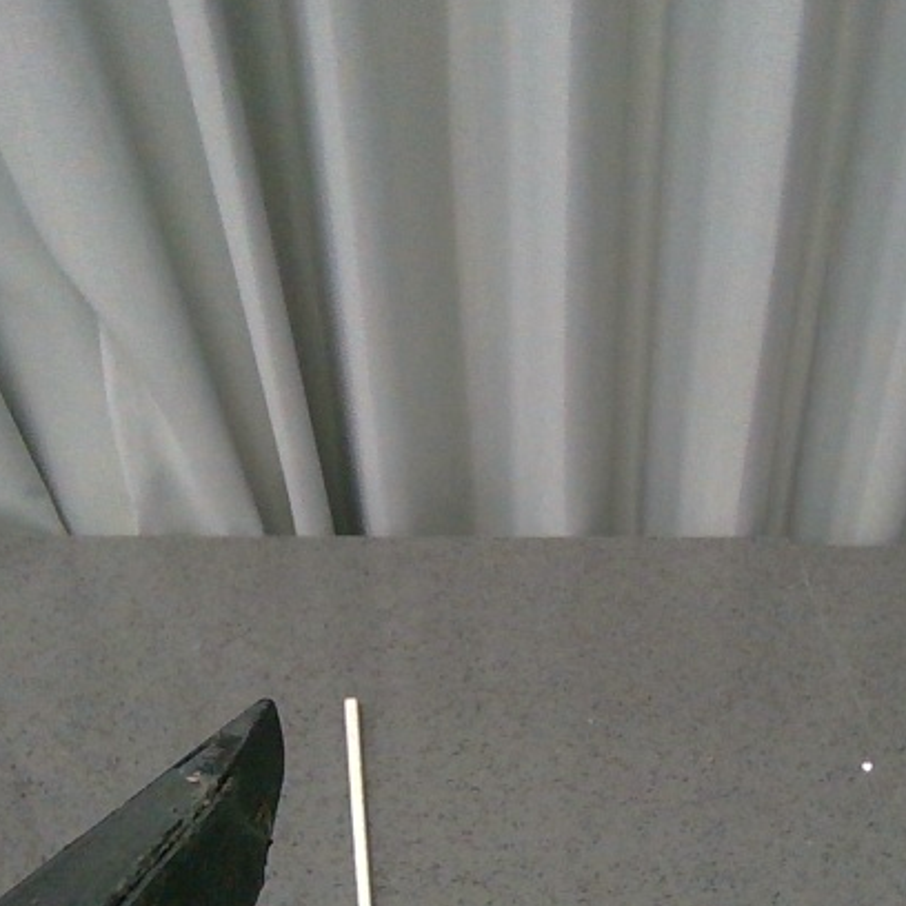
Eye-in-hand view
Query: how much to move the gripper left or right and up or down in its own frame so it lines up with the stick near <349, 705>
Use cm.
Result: You'd move 13.0 centimeters left and 28.0 centimeters down.
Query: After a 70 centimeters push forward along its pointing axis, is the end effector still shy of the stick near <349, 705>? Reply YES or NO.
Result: NO
